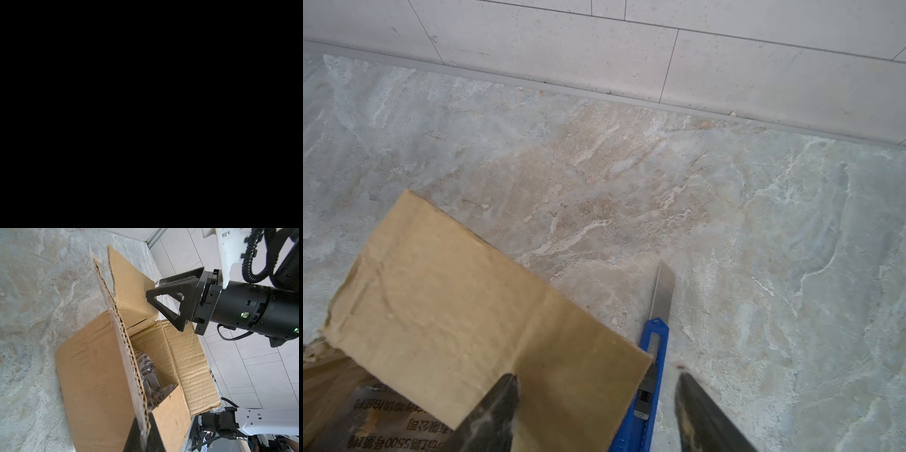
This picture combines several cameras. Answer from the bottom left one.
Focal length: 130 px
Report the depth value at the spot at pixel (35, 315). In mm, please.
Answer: 230 mm
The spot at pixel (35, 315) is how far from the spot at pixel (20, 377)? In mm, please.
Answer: 108 mm
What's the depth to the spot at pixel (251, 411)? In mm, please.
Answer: 387 mm
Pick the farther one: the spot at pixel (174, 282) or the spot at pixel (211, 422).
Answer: the spot at pixel (211, 422)
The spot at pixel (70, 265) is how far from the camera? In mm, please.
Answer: 314 mm
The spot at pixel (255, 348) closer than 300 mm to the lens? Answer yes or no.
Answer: no
